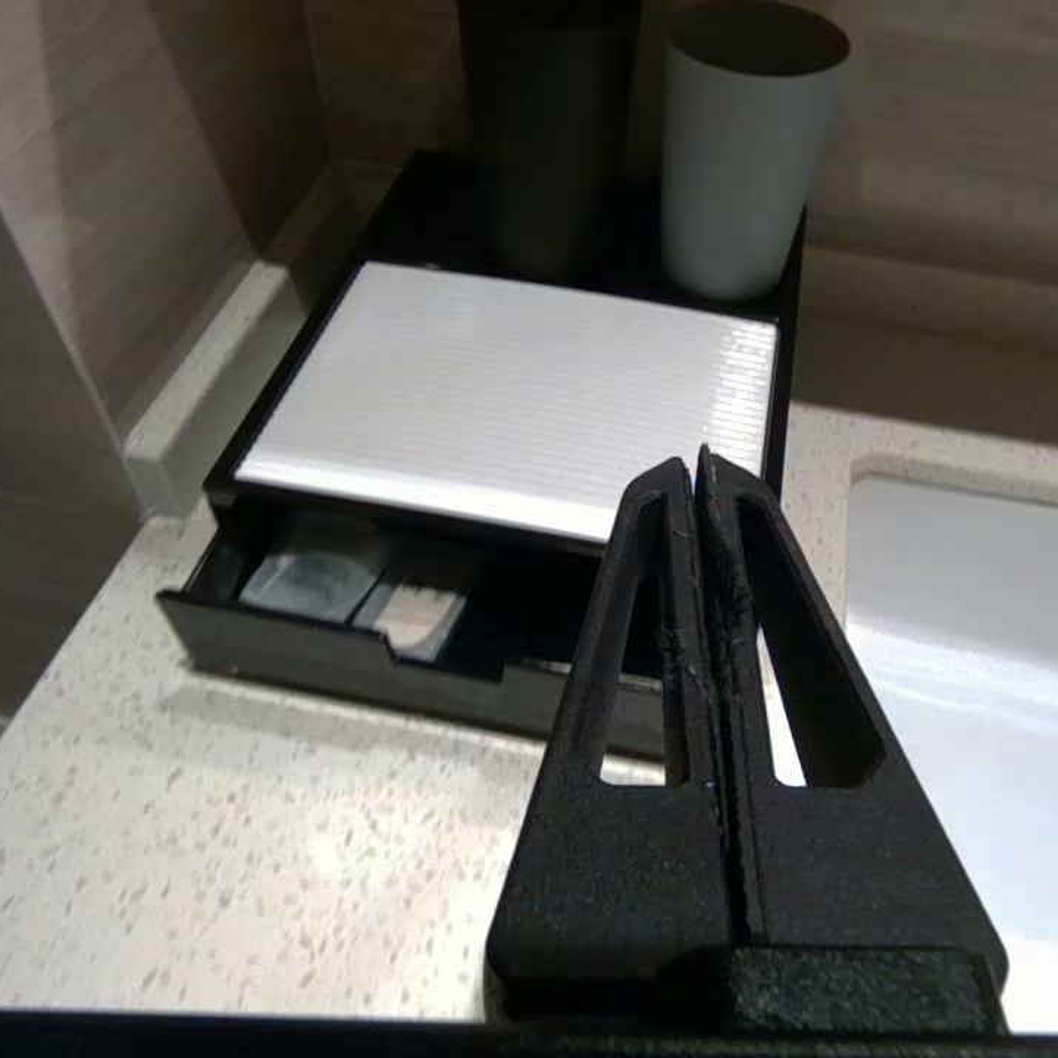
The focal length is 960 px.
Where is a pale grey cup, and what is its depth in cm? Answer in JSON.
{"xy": [735, 122], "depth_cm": 37.7}
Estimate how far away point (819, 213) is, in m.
0.513
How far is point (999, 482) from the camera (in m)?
0.475
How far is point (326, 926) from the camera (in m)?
0.319
